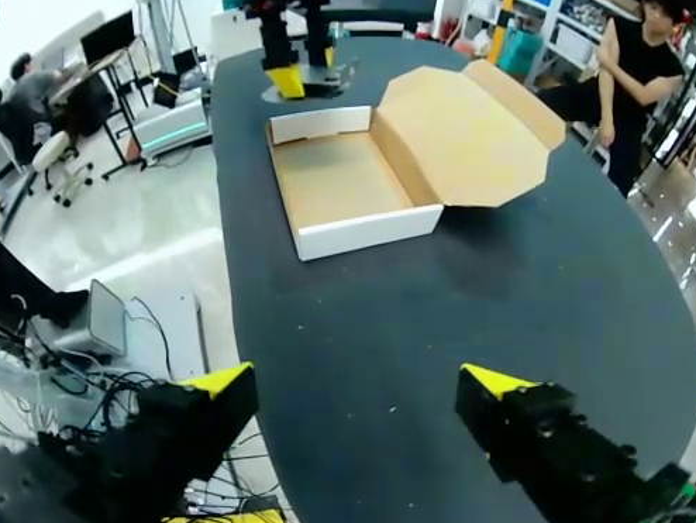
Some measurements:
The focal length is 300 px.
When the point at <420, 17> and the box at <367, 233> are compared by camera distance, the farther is the point at <420, 17>.
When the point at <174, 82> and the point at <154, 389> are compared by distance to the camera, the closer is the point at <154, 389>.
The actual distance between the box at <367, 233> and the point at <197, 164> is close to 1592 millimeters.
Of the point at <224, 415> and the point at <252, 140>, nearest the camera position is the point at <224, 415>.
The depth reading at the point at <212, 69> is 2177 millimeters.
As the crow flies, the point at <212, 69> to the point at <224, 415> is 3089 millimeters.
